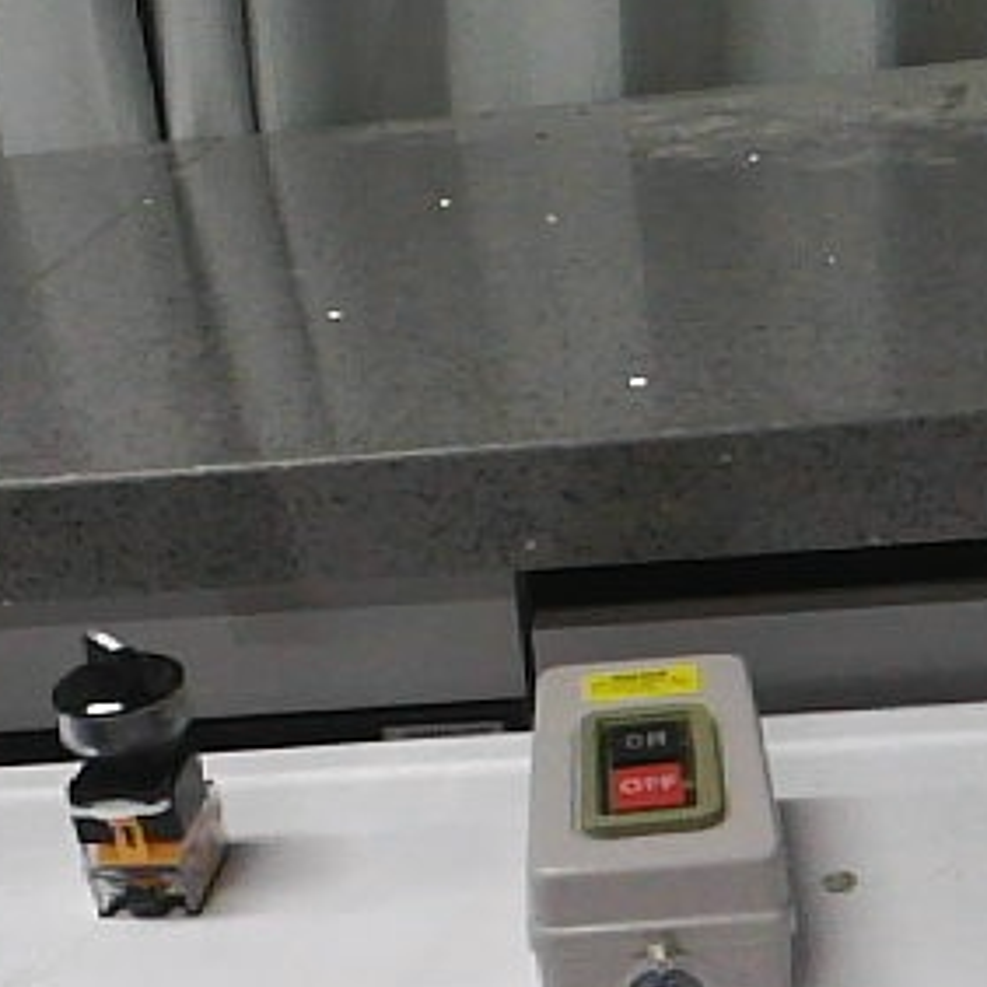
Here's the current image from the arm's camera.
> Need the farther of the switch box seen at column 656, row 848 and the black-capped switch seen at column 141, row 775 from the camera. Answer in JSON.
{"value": "black-capped switch"}
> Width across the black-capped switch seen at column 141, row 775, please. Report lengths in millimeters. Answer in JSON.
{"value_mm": 35}
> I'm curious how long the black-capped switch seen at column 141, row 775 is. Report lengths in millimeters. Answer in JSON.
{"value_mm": 76}
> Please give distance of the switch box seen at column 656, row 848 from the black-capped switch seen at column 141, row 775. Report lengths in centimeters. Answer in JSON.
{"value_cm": 14.5}
